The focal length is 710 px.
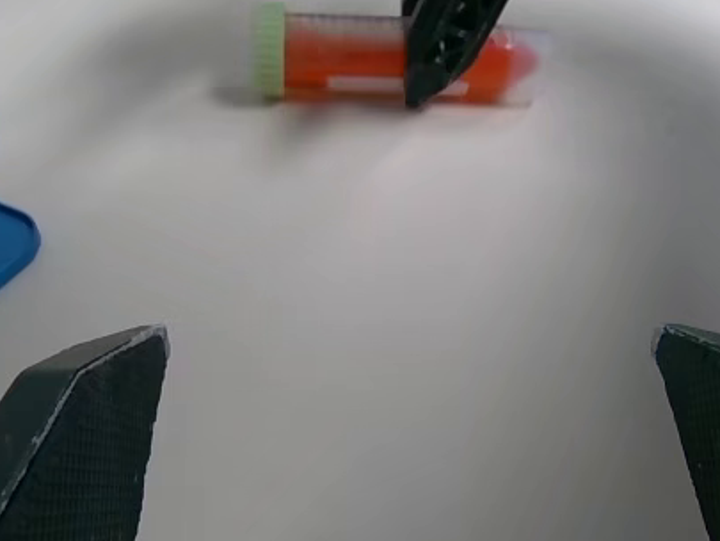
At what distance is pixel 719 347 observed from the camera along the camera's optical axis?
0.087m

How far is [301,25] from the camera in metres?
0.273

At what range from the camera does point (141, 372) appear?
90 mm

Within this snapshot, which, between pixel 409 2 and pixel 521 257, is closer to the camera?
pixel 521 257

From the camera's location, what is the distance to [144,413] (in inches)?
3.59

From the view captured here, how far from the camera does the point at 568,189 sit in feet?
0.812

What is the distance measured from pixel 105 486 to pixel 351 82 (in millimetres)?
227

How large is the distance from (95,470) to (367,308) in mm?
133

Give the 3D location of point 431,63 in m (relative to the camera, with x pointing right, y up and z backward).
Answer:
(0.026, 0.076, -0.263)

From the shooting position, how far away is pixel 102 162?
24.8 centimetres

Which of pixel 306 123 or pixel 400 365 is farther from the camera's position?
pixel 306 123

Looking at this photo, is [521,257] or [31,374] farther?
[521,257]

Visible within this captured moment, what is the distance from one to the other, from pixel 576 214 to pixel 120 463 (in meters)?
0.190

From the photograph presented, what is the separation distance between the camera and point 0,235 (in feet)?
0.705

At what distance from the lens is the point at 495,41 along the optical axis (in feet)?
0.914

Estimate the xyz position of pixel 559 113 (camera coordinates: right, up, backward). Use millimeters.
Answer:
(78, 62, -282)

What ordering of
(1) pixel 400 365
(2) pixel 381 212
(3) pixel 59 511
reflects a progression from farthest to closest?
1. (2) pixel 381 212
2. (1) pixel 400 365
3. (3) pixel 59 511

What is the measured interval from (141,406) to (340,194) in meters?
0.160

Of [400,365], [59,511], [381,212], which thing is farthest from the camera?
[381,212]

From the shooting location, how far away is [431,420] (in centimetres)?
17.6

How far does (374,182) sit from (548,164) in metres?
0.064

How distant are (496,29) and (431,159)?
2.64 inches

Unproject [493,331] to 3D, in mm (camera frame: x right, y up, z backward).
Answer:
(37, -17, -199)
